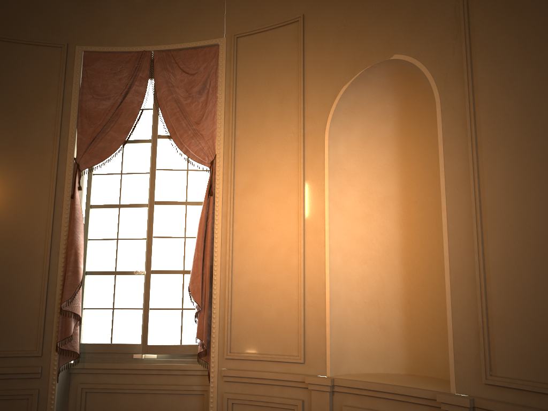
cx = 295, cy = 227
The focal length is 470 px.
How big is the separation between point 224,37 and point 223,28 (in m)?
0.09

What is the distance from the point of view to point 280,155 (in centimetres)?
388

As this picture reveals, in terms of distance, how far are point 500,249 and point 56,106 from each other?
389 cm

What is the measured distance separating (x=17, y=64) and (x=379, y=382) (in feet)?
13.5

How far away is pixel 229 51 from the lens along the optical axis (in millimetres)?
4240

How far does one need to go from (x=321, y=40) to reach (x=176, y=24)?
150 cm

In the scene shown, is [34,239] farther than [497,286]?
Yes

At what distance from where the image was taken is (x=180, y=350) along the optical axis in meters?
4.07

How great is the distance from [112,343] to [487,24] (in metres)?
3.82

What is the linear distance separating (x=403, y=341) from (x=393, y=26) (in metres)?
2.30

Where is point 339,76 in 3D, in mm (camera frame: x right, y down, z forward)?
(338, -1167, 3677)

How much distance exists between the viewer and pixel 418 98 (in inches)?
141

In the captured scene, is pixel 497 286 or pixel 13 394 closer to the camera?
pixel 497 286

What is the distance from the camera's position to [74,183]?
4.19 meters

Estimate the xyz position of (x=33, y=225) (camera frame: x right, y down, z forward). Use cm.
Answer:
(-227, -2, 411)

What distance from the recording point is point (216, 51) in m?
4.31

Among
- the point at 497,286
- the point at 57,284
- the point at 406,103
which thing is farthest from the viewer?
the point at 57,284

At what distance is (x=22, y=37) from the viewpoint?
4333 mm

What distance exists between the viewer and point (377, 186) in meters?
3.77

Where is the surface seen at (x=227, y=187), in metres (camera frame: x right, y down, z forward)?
(-0.58, -0.34, 4.04)

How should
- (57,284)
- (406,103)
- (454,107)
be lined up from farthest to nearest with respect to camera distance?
(57,284)
(406,103)
(454,107)

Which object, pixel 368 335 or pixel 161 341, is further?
pixel 161 341

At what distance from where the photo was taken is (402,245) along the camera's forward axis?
12.0ft
